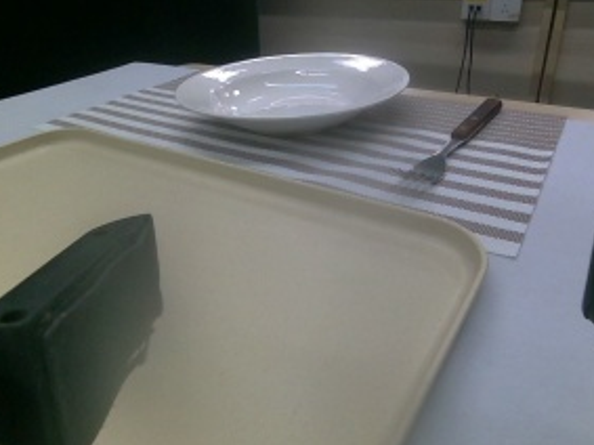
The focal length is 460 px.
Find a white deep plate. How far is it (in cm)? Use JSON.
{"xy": [294, 93], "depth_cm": 47.7}
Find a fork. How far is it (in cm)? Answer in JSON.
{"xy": [429, 168], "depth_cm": 32.3}
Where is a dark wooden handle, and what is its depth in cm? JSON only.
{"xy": [485, 112], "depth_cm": 39.7}
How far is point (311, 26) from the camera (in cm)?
163.5
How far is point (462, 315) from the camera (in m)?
0.180
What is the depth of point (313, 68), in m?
0.492
